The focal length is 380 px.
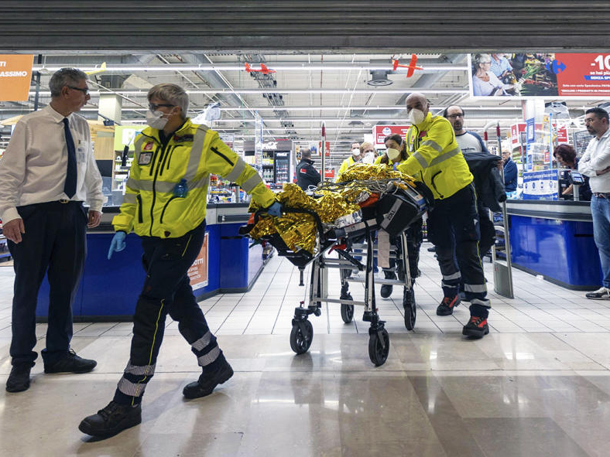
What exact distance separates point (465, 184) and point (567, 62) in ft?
20.0

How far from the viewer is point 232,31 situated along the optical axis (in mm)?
2053

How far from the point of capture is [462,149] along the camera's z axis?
144 inches

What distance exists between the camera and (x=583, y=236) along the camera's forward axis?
4.41 m

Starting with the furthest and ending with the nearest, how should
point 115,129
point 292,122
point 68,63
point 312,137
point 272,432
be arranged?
point 312,137 → point 292,122 → point 68,63 → point 115,129 → point 272,432

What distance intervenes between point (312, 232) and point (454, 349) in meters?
1.39

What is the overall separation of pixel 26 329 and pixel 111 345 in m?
0.72

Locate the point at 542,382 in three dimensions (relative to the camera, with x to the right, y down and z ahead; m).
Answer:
(1.29, 0.84, 2.11)

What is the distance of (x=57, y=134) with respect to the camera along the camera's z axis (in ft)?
7.23

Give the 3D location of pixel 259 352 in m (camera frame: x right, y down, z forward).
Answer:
(-0.31, 0.84, 2.55)

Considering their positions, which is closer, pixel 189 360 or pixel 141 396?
pixel 141 396

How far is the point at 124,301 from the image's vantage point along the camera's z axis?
3313 mm

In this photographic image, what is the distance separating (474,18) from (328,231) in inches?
54.5

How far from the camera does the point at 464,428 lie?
1665mm

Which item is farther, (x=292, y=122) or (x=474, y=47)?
(x=292, y=122)

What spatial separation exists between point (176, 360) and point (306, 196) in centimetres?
136

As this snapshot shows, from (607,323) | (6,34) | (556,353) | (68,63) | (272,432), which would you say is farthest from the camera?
(68,63)

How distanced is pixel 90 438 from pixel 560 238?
4935mm

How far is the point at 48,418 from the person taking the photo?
1738mm

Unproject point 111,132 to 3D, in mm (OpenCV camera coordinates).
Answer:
(-3053, -1515, 5945)

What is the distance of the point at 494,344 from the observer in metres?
2.71

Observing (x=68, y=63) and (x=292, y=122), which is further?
(x=292, y=122)

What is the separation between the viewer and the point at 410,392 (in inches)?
78.1
